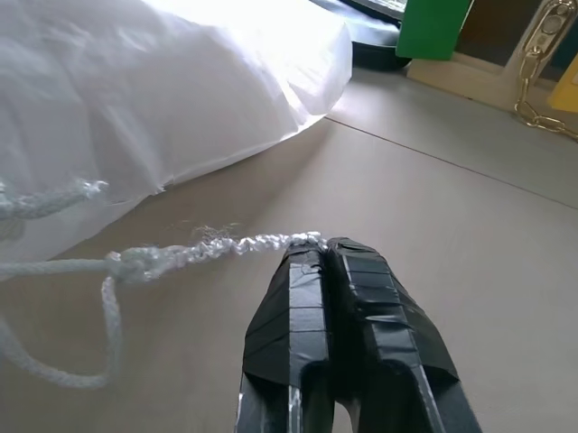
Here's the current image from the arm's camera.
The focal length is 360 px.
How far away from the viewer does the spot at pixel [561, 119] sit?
I'd estimate 29.3cm.

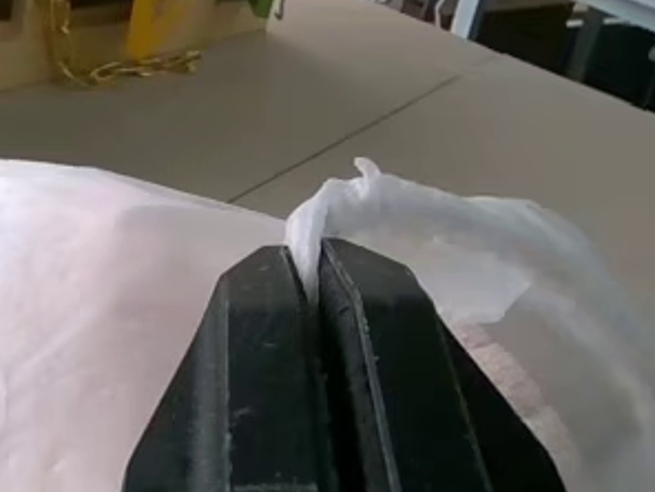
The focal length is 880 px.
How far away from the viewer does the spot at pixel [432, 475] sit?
I'd estimate 6.2cm.

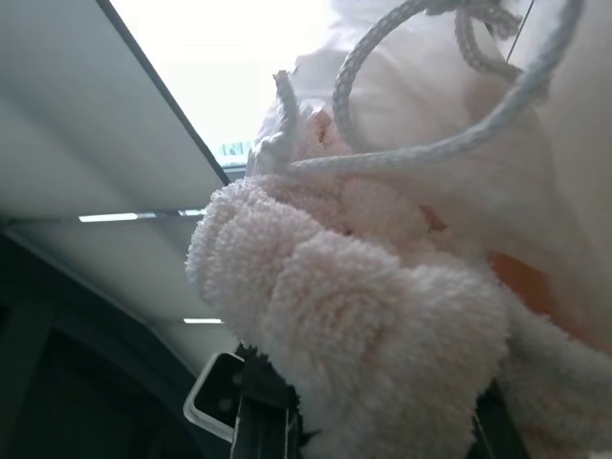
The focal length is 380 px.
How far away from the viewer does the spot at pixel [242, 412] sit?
I'd estimate 6.7cm.

